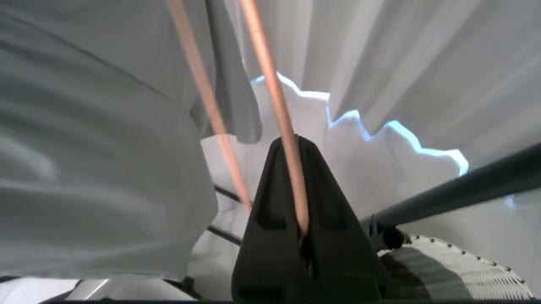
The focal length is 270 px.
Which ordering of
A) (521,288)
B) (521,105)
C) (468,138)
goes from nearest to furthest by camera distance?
(521,288) < (521,105) < (468,138)

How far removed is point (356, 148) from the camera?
1179mm

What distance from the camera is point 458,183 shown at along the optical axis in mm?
185

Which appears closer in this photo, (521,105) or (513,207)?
(521,105)

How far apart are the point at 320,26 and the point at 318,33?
3.3 cm

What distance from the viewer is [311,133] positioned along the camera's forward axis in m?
1.199

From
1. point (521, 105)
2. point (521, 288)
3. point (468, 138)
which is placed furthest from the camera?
point (468, 138)

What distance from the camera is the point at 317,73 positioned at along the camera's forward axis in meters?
1.117

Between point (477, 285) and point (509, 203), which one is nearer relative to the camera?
point (477, 285)

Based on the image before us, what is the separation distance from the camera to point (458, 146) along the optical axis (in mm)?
1077

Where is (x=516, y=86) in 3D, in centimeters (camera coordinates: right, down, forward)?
(66.8, -17.6, 72.9)

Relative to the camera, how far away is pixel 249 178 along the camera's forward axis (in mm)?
1118

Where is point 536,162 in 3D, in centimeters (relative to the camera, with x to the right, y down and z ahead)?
(12.7, 0.5, 12.8)

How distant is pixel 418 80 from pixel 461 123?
0.854ft

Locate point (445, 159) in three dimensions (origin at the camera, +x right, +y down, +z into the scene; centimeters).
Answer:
(76.3, 3.2, 116.8)

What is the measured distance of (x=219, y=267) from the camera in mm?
999

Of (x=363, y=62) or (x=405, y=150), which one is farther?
(x=405, y=150)

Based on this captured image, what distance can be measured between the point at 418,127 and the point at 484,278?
602 mm

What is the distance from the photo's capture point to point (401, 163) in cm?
116.0

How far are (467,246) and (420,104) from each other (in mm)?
576

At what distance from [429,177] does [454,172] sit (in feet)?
0.357

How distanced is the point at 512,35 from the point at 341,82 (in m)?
0.484

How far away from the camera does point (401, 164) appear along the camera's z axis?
3.800ft
